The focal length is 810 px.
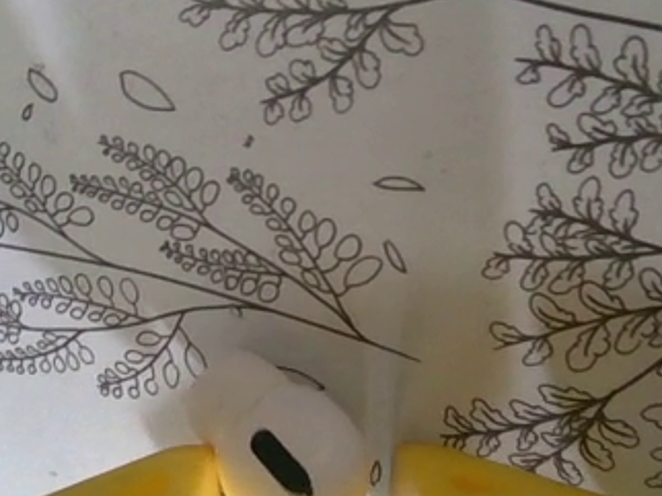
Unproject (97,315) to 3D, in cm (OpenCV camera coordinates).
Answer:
(-2.9, 0.8, 9.9)

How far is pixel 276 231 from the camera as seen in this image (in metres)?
0.088

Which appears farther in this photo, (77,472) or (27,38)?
(77,472)

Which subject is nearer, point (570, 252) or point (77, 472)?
point (570, 252)

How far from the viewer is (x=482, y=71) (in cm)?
7.6

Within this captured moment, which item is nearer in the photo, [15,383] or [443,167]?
[443,167]

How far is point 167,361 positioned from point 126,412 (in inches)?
0.42

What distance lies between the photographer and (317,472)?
9.2cm

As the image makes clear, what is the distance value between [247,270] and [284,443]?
0.020 m

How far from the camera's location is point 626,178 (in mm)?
77

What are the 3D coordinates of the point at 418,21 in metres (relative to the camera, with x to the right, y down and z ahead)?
(0.008, -0.022, 0.076)

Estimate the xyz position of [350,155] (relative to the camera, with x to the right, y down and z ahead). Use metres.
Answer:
(0.002, -0.010, 0.083)

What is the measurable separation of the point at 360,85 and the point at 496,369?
3.3 cm

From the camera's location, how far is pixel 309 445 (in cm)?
9.2

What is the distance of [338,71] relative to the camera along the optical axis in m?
0.080

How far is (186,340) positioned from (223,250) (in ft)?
0.044

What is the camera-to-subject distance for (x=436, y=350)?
0.291 feet

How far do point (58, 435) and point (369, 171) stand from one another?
0.190 feet

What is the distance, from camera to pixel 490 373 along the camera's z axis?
0.088 m

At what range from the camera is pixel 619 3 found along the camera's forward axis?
2.80 inches
